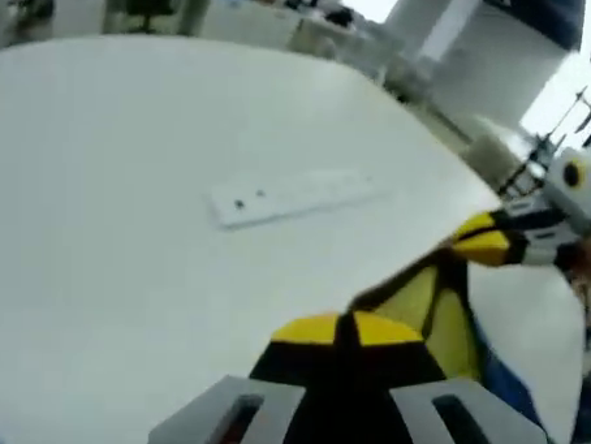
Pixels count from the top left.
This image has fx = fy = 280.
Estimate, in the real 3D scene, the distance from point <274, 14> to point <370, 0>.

About 173.5 inches, straight-line.

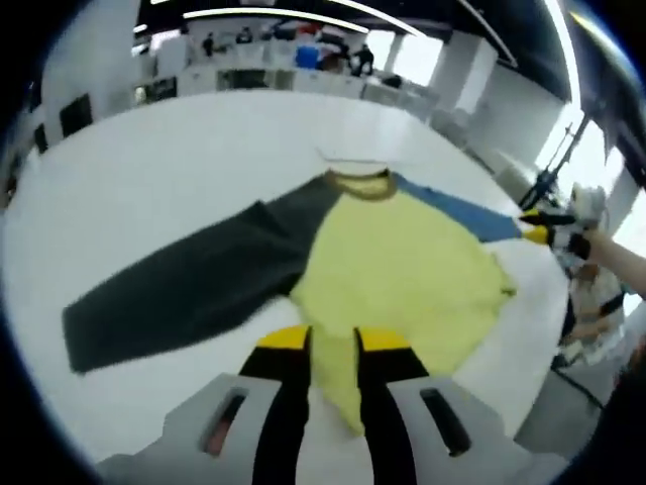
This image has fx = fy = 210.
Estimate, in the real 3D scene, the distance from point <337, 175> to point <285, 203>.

About 4.6 inches, straight-line.

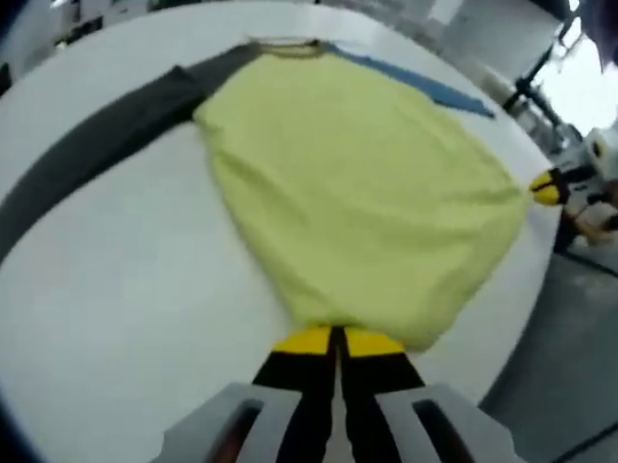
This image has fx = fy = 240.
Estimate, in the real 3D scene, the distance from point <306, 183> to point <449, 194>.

About 5.5 inches, straight-line.

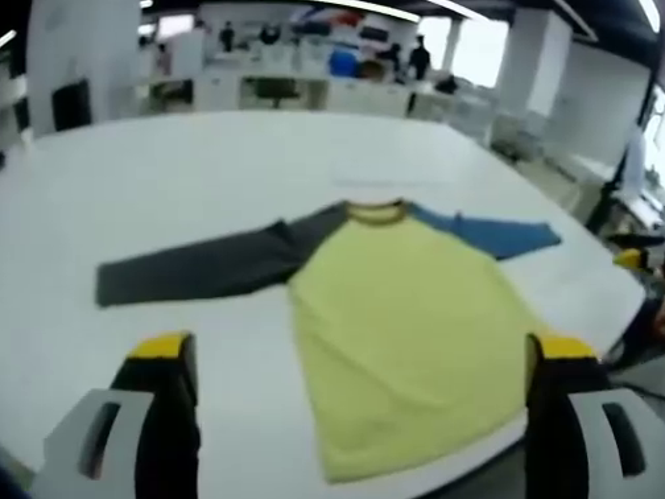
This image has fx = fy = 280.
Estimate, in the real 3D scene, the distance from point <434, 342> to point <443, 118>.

About 90.8 inches, straight-line.

